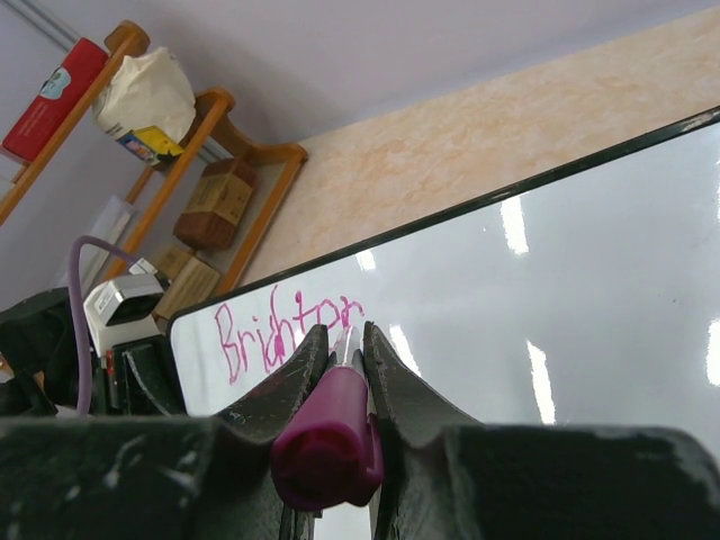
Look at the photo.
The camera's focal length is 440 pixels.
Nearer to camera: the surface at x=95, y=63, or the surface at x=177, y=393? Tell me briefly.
Going with the surface at x=177, y=393.
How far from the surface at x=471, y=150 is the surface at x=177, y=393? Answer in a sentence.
I'd say 0.410 metres.
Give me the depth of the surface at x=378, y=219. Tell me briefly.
Maybe 0.564 metres.
